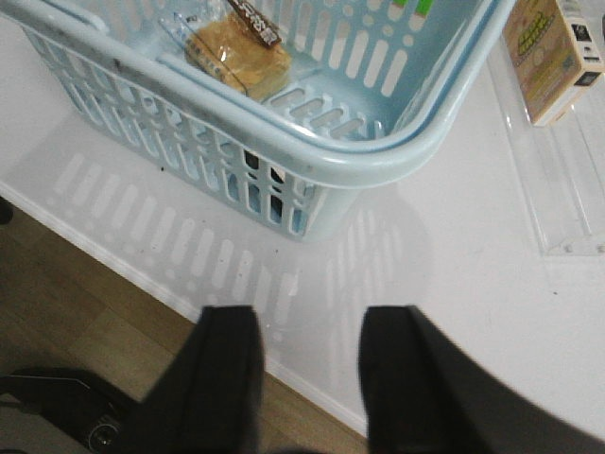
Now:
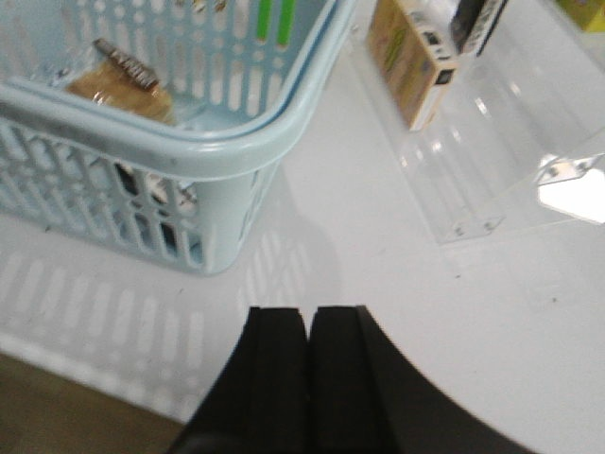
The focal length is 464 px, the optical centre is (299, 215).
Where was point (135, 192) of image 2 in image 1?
[255, 167]
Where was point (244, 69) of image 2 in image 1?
[370, 40]
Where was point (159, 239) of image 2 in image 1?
[266, 206]
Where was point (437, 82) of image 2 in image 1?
[577, 83]
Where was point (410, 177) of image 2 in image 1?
[522, 176]
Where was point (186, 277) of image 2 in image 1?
[281, 239]
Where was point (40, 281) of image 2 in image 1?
[155, 217]
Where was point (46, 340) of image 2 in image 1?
[155, 273]
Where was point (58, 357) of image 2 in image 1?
[163, 291]
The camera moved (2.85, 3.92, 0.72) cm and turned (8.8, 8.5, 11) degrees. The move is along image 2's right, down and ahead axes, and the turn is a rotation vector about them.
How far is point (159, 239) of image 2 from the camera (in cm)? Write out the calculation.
Same point in image 1: (266, 206)
Lens distortion: small
With the camera's turn undone = (266, 206) rotated by (-8.8, -8.5, -11) degrees = (201, 291)
Disparity in y = 291 - 239 = 52 px
Pixels from centre = 291 - 215 = 76 px
Depth = (focal length · move down - pixels from centre · move ahead) / disparity = (464 · 3.92 - 76 · 0.72) / 52 = (1818.88 - 54.72) / 52 = 1764.16 / 52 = 33.9 cm
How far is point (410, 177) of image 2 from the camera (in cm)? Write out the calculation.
Same point in image 1: (522, 176)
Lens distortion: small
With the camera's turn undone = (522, 176) rotated by (-8.8, -8.5, -11) degrees = (437, 214)
Disparity in y = 214 - 177 = 37 px
Pixels from centre = 214 - 215 = -1 px
Depth = (focal length · move down - pixels from centre · move ahead) / disparity = (464 · 3.92 - (-1) · 0.72) / 37 = (1818.88 - (-0.72)) / 37 = 1819.6 / 37 = 49.2 cm
